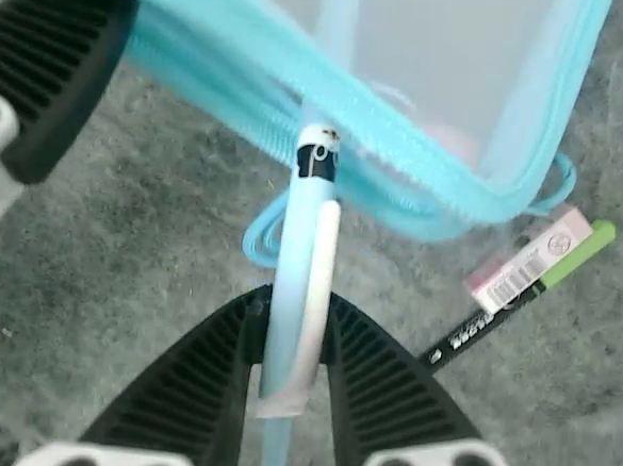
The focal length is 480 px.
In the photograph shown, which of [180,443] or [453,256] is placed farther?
[453,256]

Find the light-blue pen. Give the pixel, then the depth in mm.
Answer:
(295,325), 125 mm

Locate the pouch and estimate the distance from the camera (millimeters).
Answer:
(455, 69), 205 millimeters

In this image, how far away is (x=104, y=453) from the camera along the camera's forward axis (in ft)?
0.243

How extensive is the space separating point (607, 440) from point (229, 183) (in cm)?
23.5

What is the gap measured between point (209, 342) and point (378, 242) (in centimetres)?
13.1

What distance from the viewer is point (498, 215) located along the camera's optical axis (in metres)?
0.127

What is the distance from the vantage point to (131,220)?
0.731 ft

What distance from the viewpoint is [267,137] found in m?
0.152

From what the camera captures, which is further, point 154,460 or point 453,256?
point 453,256

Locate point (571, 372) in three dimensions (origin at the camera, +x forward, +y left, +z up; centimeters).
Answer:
(23.9, -13.1, -7.0)

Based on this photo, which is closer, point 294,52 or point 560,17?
point 294,52

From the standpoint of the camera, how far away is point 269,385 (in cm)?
12.6

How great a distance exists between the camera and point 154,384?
92mm

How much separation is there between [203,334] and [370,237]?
0.128 m

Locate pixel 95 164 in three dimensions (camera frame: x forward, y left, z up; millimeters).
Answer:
(217, 96, 31)

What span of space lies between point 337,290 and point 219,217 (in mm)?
65

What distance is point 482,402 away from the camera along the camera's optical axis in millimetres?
244

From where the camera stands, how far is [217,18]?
0.117 metres

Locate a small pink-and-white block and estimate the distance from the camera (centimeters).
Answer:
(523, 265), 21.5 centimeters
